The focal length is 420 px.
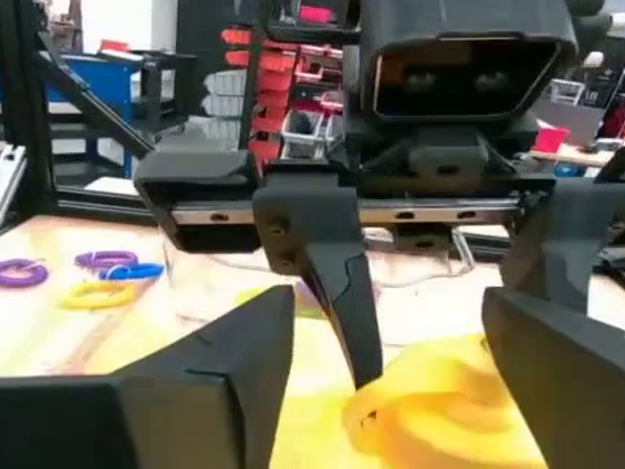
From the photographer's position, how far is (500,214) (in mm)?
140

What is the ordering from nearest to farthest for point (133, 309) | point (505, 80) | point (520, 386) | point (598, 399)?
point (598, 399), point (520, 386), point (505, 80), point (133, 309)

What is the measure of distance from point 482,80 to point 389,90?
0.090 ft

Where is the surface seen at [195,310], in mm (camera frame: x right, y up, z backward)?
(-110, -72, -406)

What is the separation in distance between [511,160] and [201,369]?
12.0cm

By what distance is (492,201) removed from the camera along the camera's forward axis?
139 millimetres

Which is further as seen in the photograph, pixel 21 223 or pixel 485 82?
pixel 21 223

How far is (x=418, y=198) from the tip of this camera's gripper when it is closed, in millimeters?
50

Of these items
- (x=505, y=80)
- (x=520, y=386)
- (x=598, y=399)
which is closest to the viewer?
(x=598, y=399)

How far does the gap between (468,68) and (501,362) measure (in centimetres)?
8.2

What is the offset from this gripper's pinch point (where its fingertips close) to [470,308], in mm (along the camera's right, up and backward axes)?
(179, -73, -401)

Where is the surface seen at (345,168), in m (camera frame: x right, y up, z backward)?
(0.011, 0.021, -0.134)

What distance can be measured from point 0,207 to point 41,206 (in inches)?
2.24

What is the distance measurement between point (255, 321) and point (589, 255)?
100mm

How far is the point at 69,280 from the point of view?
449 mm

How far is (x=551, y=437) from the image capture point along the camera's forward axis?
73 mm

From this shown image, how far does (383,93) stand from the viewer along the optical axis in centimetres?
12.8

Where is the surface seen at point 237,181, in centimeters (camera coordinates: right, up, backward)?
(-2.3, 1.6, -13.0)

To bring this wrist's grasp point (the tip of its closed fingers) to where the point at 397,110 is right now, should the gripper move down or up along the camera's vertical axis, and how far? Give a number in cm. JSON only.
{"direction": "up", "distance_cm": 5.8}

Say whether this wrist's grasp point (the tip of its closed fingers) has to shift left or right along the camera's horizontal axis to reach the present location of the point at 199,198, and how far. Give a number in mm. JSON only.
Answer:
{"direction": "left", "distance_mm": 54}

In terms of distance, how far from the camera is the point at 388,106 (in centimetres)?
13.0

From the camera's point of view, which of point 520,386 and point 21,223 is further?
point 21,223

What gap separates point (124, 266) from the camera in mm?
473

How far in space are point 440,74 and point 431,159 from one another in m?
0.025

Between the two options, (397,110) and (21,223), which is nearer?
(397,110)

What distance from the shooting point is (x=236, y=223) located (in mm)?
142

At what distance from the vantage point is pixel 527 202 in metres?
0.130
